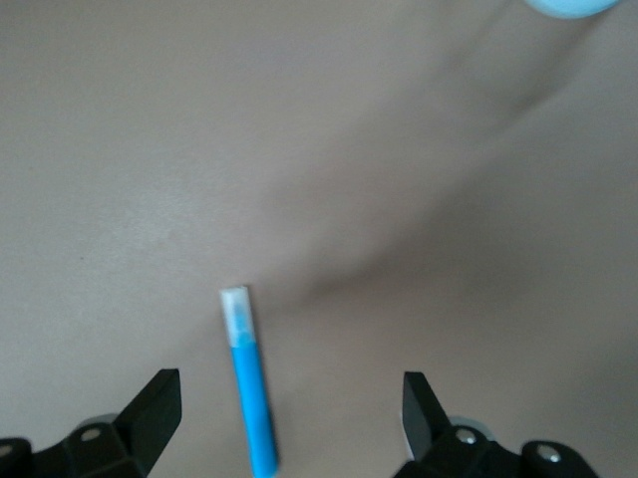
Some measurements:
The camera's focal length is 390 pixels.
Q1. Estimate the true distance between the spot at pixel (161, 269) and the spot at pixel (347, 36).
A1. About 17.9 cm.

Q2. Less than 17 cm from the camera: is that where the spot at pixel (514, 399) is?
A2. No.

Q3. what is distance of the spot at pixel (583, 281) to the camera
A3. About 24.3 cm.

